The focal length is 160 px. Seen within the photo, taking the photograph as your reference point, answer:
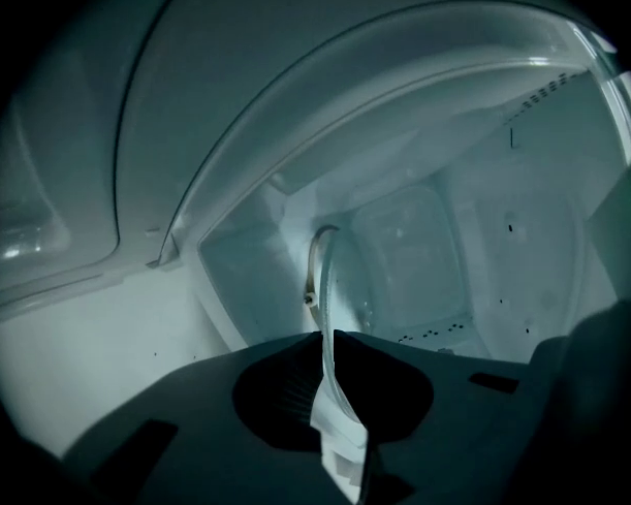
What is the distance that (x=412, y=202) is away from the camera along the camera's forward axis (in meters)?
0.218

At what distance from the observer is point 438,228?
211mm

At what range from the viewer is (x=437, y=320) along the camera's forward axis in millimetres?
230

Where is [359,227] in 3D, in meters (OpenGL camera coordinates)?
(0.073, 0.041, -0.250)

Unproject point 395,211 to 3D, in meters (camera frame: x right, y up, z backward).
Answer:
(0.128, 0.067, -0.230)

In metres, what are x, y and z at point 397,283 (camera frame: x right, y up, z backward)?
(0.140, -0.054, -0.247)

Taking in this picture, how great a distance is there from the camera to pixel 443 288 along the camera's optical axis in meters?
0.221

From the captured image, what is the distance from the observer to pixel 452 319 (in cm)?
21.9

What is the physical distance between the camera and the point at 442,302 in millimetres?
224

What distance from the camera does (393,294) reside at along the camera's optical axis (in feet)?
0.823

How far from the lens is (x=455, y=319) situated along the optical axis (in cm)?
21.6

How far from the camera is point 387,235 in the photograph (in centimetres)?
24.0
